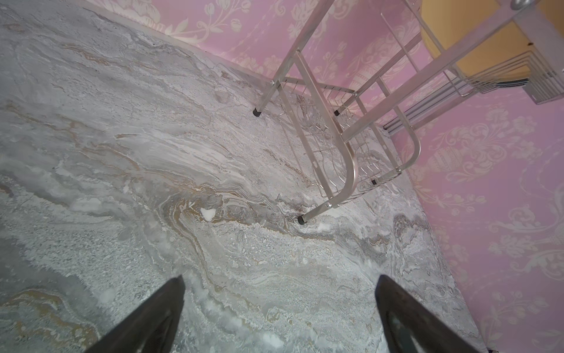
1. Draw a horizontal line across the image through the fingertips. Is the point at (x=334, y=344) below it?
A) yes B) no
A)
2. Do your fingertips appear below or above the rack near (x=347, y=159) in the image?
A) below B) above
A)
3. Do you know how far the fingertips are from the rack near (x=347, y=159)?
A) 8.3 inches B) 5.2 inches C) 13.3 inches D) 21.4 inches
A)
